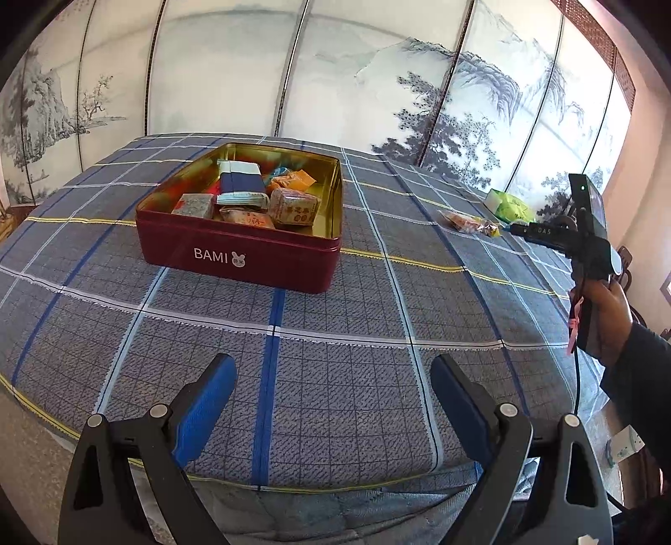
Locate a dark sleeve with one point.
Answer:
(644, 387)

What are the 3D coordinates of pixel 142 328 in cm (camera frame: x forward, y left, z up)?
(14.3, 13.4, -3.1)

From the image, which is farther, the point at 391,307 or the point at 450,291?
the point at 450,291

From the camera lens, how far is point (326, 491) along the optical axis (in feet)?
0.360

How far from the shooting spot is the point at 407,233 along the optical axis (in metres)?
0.329

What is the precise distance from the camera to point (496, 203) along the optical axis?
0.544m

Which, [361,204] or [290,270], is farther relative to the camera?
[361,204]

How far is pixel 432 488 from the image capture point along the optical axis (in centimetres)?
12.0

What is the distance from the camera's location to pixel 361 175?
0.476m

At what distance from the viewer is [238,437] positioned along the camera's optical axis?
4.51 inches

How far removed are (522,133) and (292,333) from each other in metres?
1.200

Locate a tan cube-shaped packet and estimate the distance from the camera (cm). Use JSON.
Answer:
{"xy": [295, 206], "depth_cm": 25.2}

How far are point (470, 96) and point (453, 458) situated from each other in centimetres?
100.1

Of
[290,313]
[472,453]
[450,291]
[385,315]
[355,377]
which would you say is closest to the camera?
[472,453]

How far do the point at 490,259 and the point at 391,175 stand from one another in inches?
11.57

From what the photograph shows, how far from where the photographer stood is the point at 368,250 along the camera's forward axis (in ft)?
0.903

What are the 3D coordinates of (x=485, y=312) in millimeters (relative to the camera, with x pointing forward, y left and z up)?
(245, -165, -30)

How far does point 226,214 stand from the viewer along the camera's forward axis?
0.773 feet

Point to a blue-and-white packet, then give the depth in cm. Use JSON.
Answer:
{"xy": [242, 185], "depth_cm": 26.4}

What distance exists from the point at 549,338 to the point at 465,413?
0.941ft
